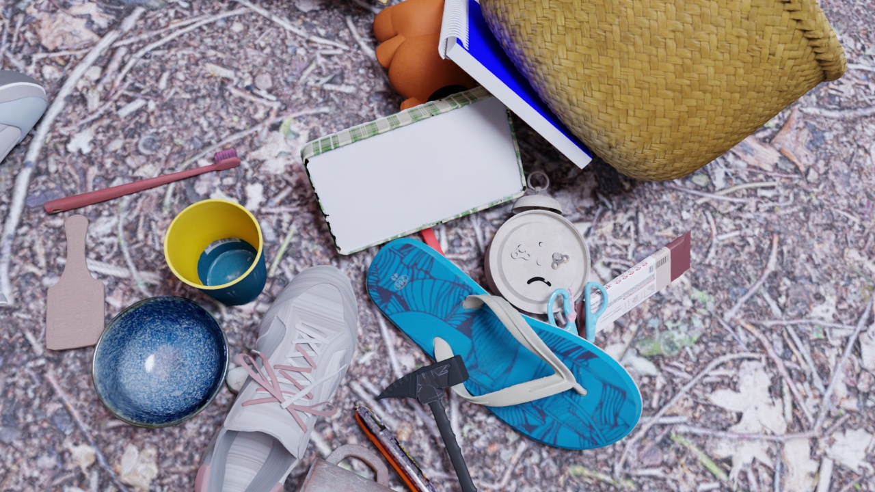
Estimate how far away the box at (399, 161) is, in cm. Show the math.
Edge pixels: (318, 204), (516, 138)
True span across the view ≈ 20.6 cm
Span in pixels = √((516 - 318)² + (204 - 138)²) = 209 px
Focal length ≈ 630 px
Depth = focal length · true span / span in pixels = 630 · 20.6 / 209 = 62.1 cm
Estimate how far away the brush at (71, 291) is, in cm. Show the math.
Edge pixels: (75, 214), (75, 348)
True span across the view ≈ 12.9 cm
Span in pixels = 348 - 214 = 134 px
Depth = focal length · true span / span in pixels = 630 · 12.9 / 134 = 60.6 cm
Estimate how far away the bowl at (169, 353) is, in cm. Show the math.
Edge pixels: (92, 359), (229, 359)
True span across the view ≈ 12.4 cm
Span in pixels = 229 - 92 = 137 px
Depth = focal length · true span / span in pixels = 630 · 12.4 / 137 = 57.0 cm
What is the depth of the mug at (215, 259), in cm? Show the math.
Edge pixels: (223, 199), (223, 303)
True span across the view ≈ 9.5 cm
Span in pixels = 303 - 199 = 104 px
Depth = focal length · true span / span in pixels = 630 · 9.5 / 104 = 57.5 cm
